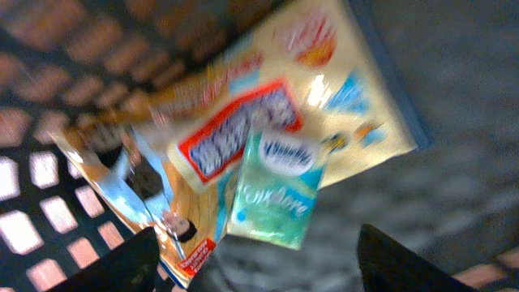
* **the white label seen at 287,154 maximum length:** 3.5 cm
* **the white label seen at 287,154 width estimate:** 2.4 cm
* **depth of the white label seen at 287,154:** 16.2 cm
